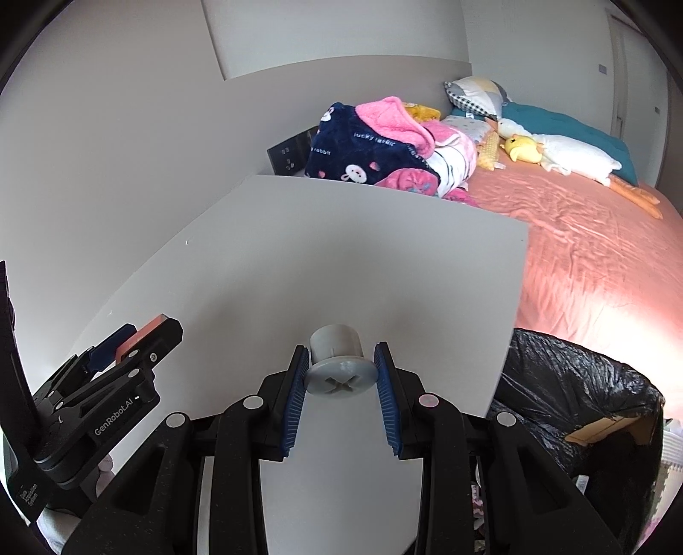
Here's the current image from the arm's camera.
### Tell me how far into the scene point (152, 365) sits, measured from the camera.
4.6 in

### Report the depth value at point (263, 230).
13.0 in

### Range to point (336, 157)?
19.4 in

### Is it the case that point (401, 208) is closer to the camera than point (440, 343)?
No

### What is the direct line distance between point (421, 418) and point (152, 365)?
5.6 in

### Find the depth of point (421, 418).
2.7 in

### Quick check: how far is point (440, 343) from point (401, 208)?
7.3 in

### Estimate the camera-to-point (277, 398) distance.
3.1 in

